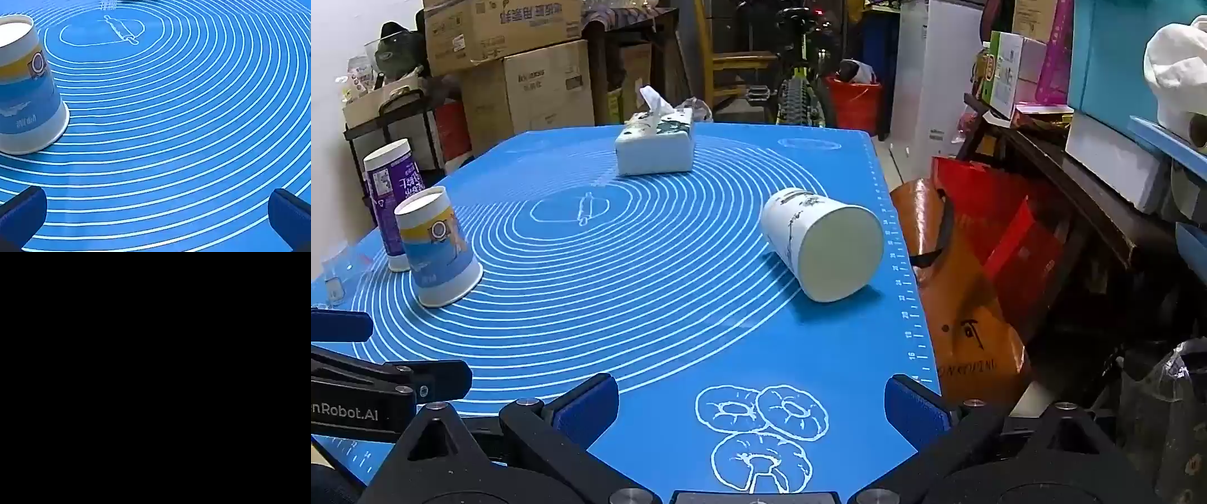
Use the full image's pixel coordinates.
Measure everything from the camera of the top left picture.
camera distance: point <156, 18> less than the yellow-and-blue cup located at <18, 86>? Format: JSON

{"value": false}

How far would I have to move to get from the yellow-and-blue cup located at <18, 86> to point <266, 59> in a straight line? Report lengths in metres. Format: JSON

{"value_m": 0.223}

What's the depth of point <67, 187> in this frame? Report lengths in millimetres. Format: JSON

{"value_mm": 209}

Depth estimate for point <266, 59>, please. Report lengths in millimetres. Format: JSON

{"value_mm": 308}

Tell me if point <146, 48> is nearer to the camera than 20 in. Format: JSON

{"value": true}

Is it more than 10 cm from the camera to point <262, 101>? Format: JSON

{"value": true}

